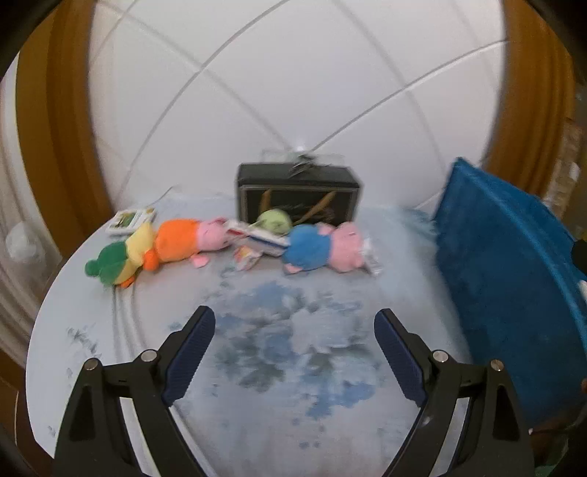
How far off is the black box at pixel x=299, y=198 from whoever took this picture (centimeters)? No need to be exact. 48 cm
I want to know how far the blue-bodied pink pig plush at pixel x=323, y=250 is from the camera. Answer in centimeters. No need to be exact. 47 cm
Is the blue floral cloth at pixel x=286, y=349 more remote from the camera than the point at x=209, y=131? No
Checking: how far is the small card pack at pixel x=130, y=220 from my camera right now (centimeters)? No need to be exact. 56 cm
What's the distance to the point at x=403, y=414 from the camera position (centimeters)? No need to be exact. 27 cm
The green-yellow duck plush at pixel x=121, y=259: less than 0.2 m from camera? No
